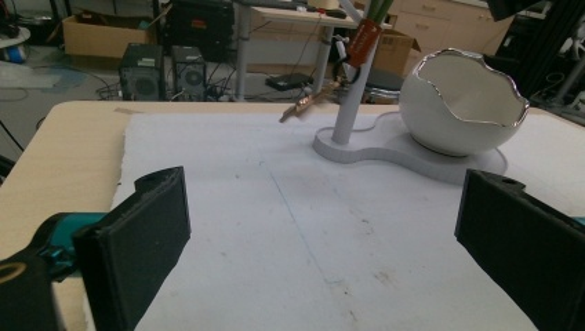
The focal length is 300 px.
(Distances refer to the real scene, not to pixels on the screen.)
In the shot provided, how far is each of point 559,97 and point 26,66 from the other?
4786mm

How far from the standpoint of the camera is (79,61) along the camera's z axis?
6.982 feet

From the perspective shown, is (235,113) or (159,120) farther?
(235,113)

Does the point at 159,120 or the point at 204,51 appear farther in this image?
the point at 204,51

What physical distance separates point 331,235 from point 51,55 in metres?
2.785

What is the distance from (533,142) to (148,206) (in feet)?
1.928

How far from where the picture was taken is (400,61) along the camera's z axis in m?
2.260

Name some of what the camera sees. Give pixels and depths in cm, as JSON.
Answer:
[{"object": "bowl", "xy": [461, 104], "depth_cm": 39.7}]

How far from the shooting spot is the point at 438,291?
8.03 inches

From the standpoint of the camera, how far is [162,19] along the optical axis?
2.385 metres

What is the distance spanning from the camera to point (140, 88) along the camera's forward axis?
1.331 metres

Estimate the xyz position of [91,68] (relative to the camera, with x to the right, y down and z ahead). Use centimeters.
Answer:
(-142.1, -68.3, 210.8)

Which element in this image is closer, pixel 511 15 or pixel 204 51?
pixel 511 15

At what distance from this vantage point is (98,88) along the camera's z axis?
1.851 meters

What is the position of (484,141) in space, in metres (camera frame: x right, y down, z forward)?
(0.205, -0.024, 0.315)

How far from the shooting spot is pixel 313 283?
0.194 m

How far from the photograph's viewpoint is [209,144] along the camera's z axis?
31.4 cm

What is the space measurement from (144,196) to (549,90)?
440.5cm
